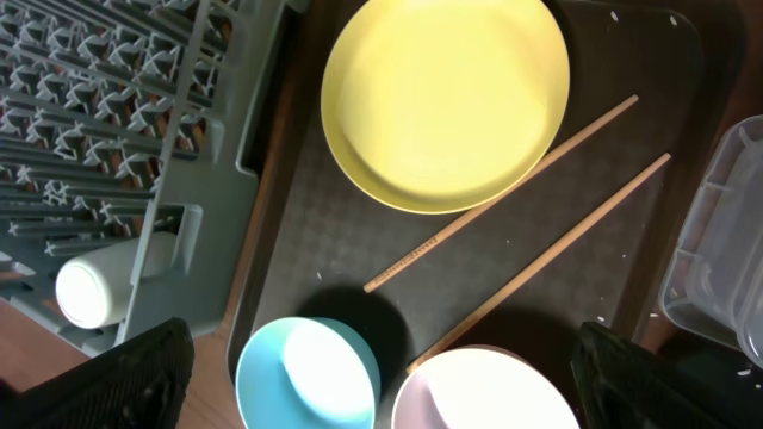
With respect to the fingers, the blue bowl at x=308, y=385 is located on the left.
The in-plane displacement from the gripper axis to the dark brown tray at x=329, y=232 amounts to 43mm left and 83mm down.
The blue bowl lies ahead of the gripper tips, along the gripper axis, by 172mm.
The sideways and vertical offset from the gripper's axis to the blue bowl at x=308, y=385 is 62mm left and 206mm down.
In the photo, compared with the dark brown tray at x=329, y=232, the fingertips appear lower.
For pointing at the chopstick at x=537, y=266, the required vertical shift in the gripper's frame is down.
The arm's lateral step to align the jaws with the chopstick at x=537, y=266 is 113mm right.
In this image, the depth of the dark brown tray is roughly 334mm.
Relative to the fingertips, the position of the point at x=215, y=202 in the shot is higher.
